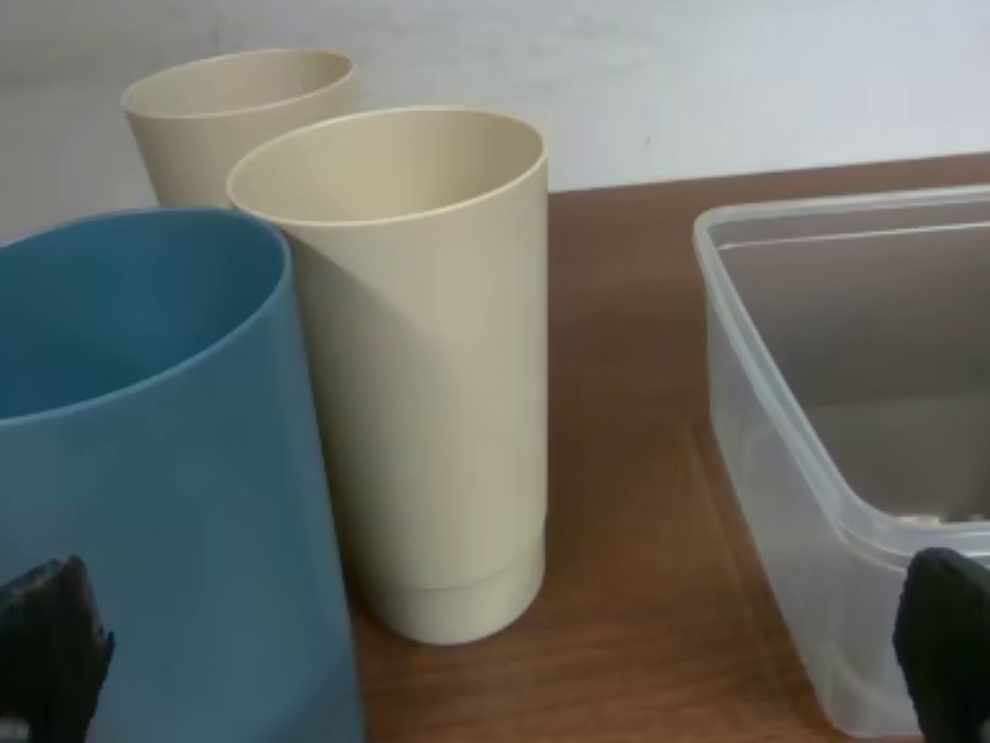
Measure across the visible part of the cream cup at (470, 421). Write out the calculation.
Real size ≈ 18.0 cm
Edges: (367, 111), (529, 599)
Apparent size = √((529 - 367)² + (599 - 111)²) = 514 px
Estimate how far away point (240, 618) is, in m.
0.194
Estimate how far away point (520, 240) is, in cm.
22.9
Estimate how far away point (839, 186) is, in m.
0.618
